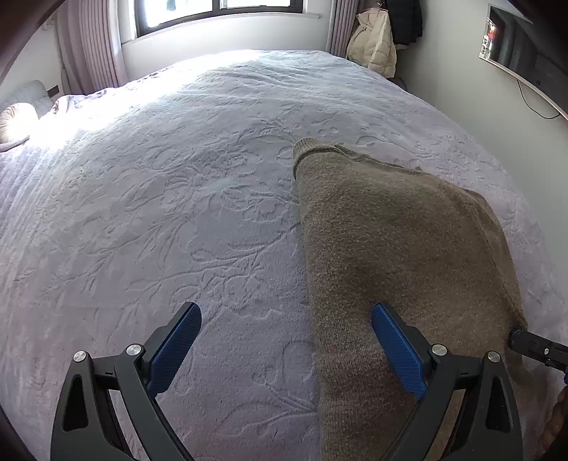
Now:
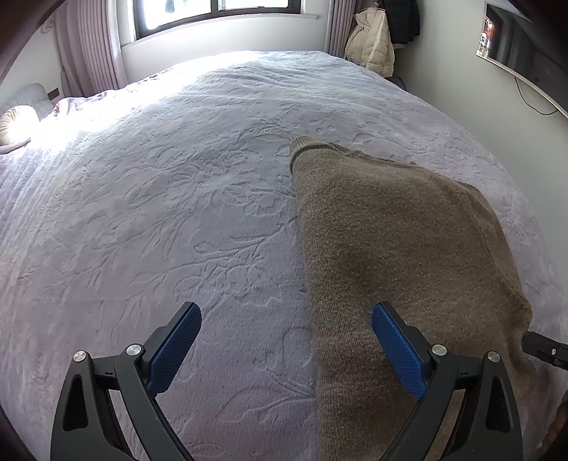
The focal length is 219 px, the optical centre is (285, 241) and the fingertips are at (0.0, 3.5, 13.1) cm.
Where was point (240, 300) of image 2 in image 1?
[239, 312]
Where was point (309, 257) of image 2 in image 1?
[313, 270]
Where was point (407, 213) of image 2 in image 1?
[417, 225]
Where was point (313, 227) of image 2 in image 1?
[319, 237]
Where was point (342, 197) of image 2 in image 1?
[351, 206]
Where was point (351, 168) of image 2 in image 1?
[360, 174]
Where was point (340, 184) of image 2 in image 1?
[349, 192]
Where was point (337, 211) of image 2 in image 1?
[345, 221]
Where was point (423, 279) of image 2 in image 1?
[429, 294]
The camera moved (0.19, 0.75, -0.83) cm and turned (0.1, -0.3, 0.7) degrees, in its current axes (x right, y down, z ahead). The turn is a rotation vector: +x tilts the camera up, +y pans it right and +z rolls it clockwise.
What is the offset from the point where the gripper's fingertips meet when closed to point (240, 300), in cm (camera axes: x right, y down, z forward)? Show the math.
Same point in image 1: (239, 312)
Lens distortion: too large to triangulate
Depth by eye ≈ 15.6 cm
Right of the camera ≈ -3.3 cm
Down from the camera ≈ 4.4 cm
Offset = (right, down, depth) - fingertips = (-3.3, 4.4, 15.6) - (0.0, 3.5, 13.1) = (-3.3, 0.9, 2.5) cm
Between the fingers? no
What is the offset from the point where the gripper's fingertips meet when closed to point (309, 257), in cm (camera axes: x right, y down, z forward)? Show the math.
Same point in image 1: (313, 270)
Lens distortion: small
Corrected for the turn = (313, 270) rotated by (-0.1, 0.3, -0.7) degrees = (315, 270)
Shift in y = 270 - 257 = 13 px
Pixels from centre = 270 - 241 = 29 px
Depth = (focal length · move down - pixels from centre · move ahead) / shift = (219 · 0.75 - 29 · (-0.83)) / 13 = (164.25 - (-24.07)) / 13 = 188.32 / 13 = 14.5 cm
Right of the camera = (x - centre x) · depth / focal length = (309 - 285) · 14.5 / 219 = 1.6 cm
Down from the camera = (y - centre y) · depth / focal length = (257 - 241) · 14.5 / 219 = 1.1 cm
Offset = (right, down, depth) - fingertips = (1.6, 1.1, 14.5) - (0.0, 3.5, 13.1) = (1.6, -2.4, 1.4) cm
Between the fingers? no
